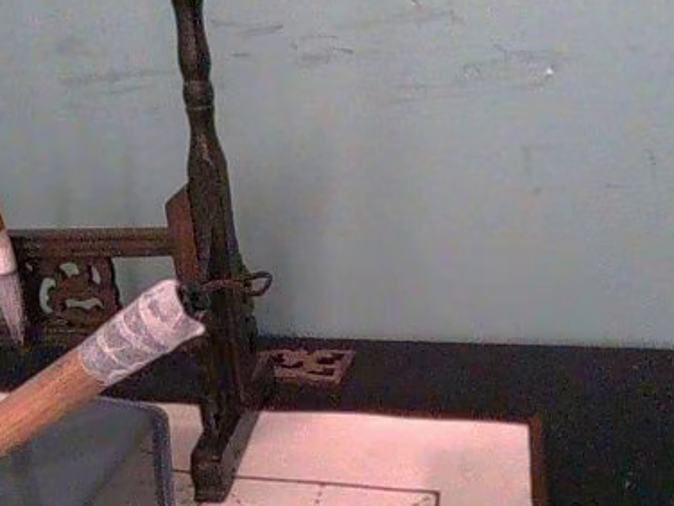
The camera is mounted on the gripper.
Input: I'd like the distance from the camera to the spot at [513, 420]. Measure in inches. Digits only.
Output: 13.2
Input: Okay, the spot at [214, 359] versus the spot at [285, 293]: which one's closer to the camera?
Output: spot at [214, 359]
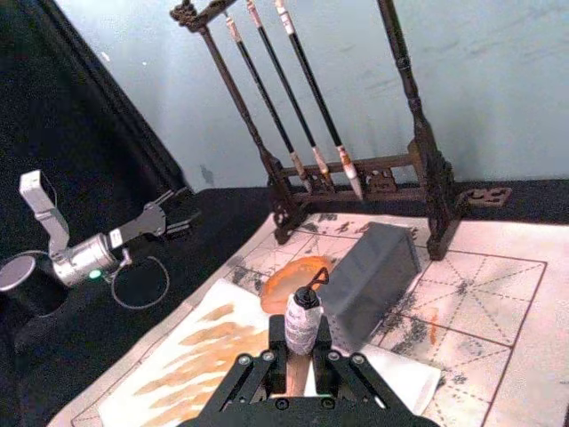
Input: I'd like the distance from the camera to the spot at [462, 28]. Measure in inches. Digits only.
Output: 14.8
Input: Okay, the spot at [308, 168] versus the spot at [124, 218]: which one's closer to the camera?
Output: spot at [308, 168]
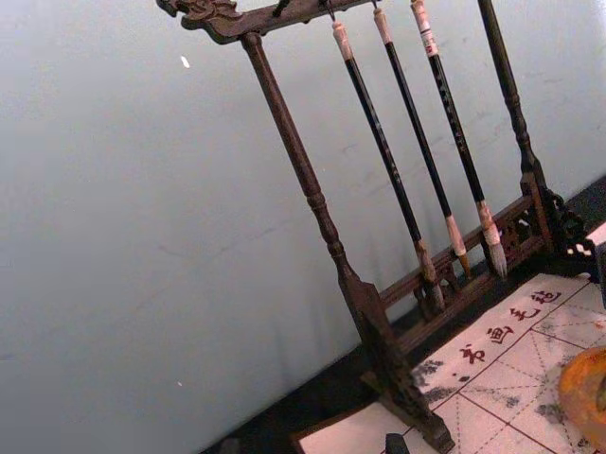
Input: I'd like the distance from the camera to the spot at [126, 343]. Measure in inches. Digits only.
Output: 14.0
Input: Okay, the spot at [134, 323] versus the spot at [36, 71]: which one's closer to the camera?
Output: spot at [36, 71]
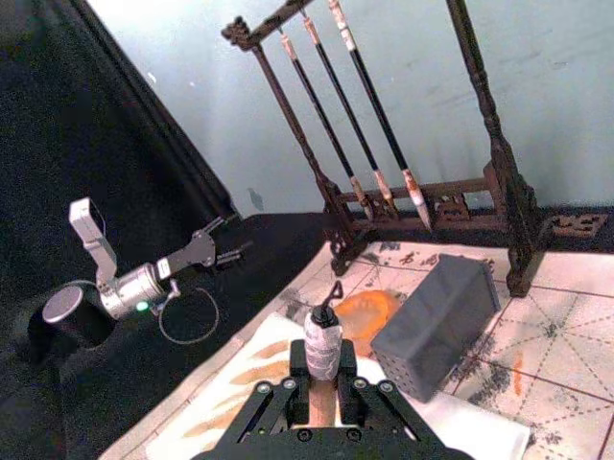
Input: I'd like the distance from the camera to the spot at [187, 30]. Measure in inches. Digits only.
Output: 30.0
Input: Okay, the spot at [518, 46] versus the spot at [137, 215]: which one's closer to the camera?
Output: spot at [518, 46]
